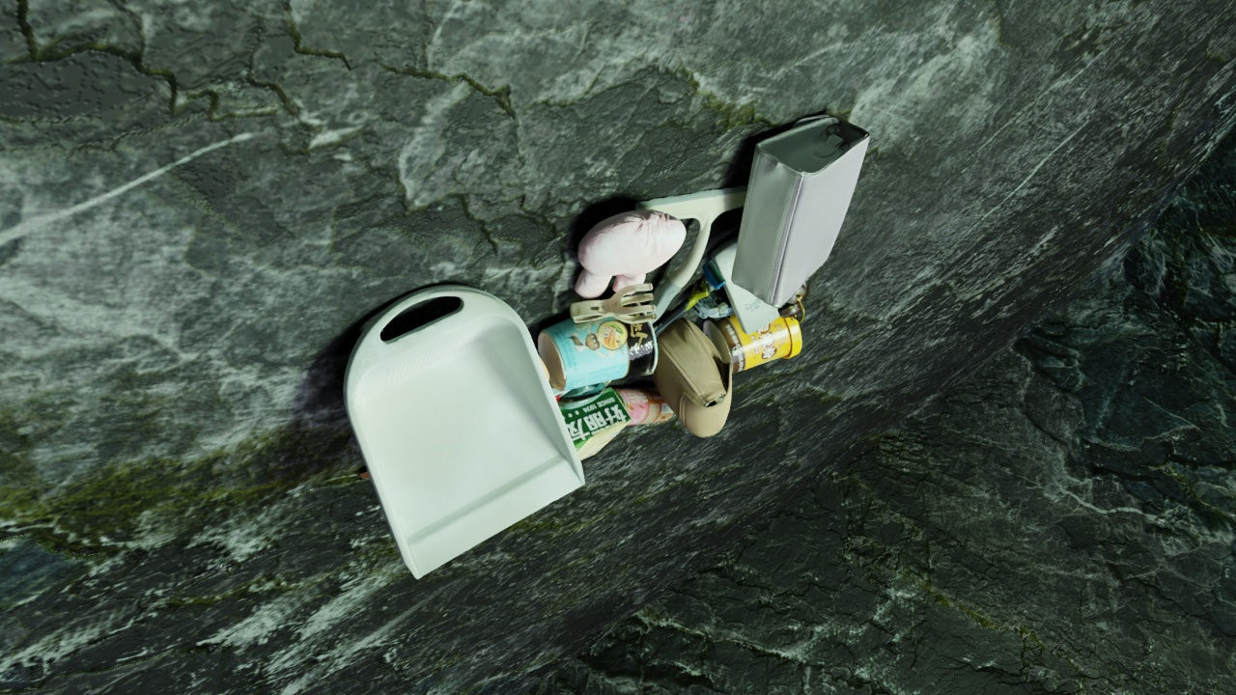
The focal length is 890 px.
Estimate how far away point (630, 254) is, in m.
0.964
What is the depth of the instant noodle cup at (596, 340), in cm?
108.7
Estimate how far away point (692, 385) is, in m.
1.241
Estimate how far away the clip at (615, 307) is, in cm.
104.6
